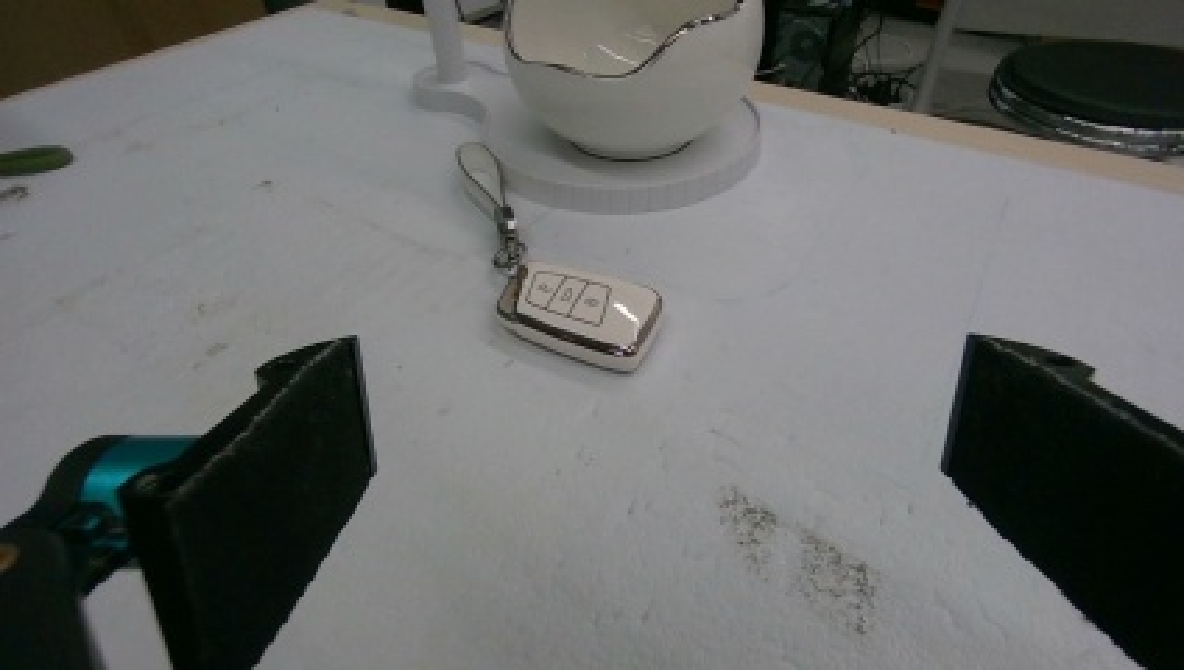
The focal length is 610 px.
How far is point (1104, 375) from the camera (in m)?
0.224
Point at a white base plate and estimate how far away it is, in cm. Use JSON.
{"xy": [568, 180], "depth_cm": 31.8}
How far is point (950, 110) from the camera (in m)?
1.781
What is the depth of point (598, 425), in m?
0.216
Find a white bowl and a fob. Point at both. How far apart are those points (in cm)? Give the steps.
White bowl: at (618, 99), depth: about 28.0 cm
Fob: at (582, 314), depth: about 23.5 cm
Difference in the image plane: about 10.3 cm
Depth difference = 28.0 - 23.5 = 4.5 cm
Distance = sqrt(difference in the image plane^2 + depth difference^2) = sqrt(10.3^2 + 4.5^2) = 11.2 cm
